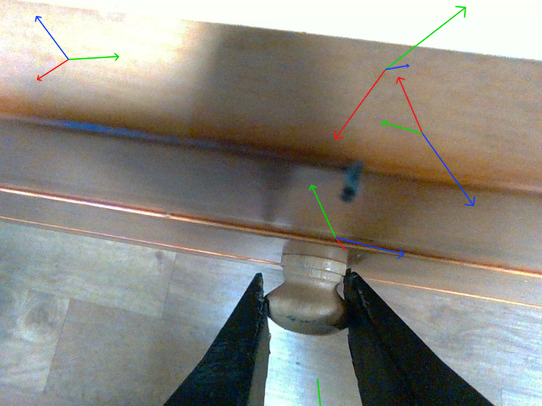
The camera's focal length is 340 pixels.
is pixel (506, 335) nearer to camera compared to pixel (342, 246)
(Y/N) N
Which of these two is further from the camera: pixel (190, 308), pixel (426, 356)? That's pixel (190, 308).
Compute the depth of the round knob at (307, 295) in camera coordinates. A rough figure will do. Depth: 0.08 m.
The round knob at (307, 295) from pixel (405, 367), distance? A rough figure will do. Estimated: 0.03 m.
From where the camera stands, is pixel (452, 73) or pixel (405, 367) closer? I'd say pixel (452, 73).
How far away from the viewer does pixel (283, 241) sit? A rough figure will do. About 0.09 m.
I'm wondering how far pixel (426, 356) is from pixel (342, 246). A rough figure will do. Roughly 0.03 m.
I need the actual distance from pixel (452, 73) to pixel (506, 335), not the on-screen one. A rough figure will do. Looks like 0.48 m.
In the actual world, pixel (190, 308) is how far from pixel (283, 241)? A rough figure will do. Roughly 0.36 m in a straight line.
